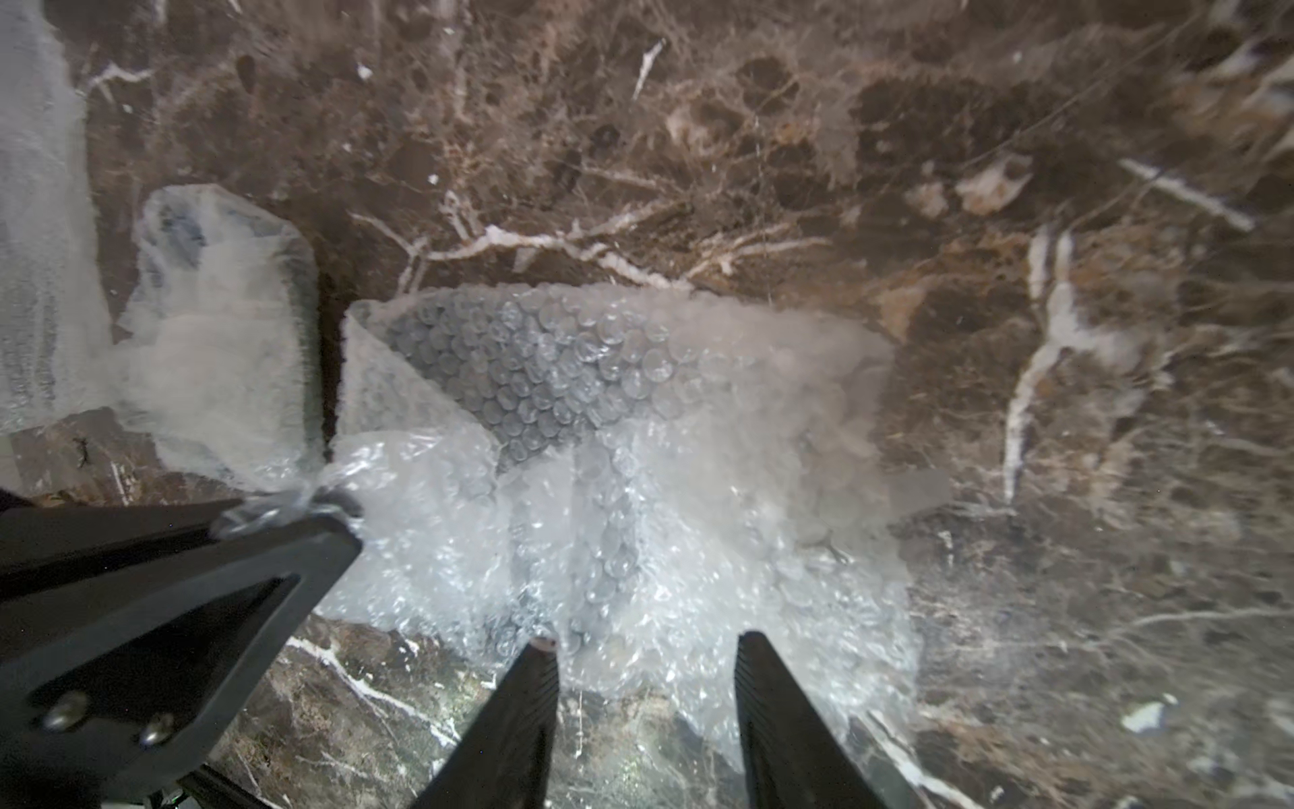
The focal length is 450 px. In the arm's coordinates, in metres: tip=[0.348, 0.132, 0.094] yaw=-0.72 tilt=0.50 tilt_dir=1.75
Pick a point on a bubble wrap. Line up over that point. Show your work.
Bubble wrap: pixel (519, 365)
Going straight down, the gripper lands at: (731, 514)
Offset right in the picture: about -0.075 m
Offset up in the picture: about 0.050 m
Picture right, in the arm's axes = (cos(yaw), sin(yaw)) = (cos(-0.72), sin(-0.72)) = (0.752, -0.659)
Picture up, in the arm's axes = (-sin(yaw), cos(yaw)) = (0.659, 0.752)
Move = offset right * picture right + offset up * picture up = -0.075 * (0.752, -0.659) + 0.050 * (0.659, 0.752) = (-0.023, 0.087) m
New position = tip + move = (0.348, 0.132) + (-0.023, 0.087) = (0.325, 0.219) m
Length of the move = sqrt((-0.023)^2 + 0.087^2) = 0.090 m
Already lined up (within 0.02 m)? 0.090 >= 0.02, so no
